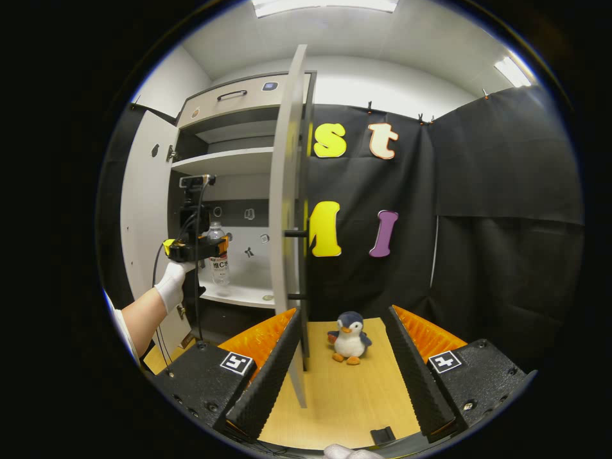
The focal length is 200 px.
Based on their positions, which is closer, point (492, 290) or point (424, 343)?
point (424, 343)

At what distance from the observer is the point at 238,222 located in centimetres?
84.1

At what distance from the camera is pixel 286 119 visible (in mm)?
214

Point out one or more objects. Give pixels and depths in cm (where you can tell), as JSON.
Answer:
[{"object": "plush penguin", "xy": [349, 337], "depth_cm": 60.5}, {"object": "open white cabinet door", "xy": [284, 217]}]

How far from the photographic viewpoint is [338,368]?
0.545m

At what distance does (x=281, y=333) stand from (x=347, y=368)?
0.691m

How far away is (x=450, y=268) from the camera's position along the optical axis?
0.898 m

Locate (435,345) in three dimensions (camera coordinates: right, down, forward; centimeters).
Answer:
(6.8, 7.2, 6.9)

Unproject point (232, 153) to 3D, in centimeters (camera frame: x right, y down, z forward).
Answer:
(-20.0, -22.7, 44.0)

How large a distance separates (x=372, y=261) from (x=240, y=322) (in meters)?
0.820

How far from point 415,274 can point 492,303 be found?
23.38 inches

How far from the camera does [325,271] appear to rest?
108.9 centimetres

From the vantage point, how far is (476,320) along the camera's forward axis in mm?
617

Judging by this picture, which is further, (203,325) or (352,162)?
(352,162)

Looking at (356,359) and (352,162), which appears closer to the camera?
(356,359)

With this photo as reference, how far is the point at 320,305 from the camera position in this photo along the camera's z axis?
1.117 meters

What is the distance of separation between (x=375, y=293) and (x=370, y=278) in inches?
4.80

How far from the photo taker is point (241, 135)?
0.702 metres
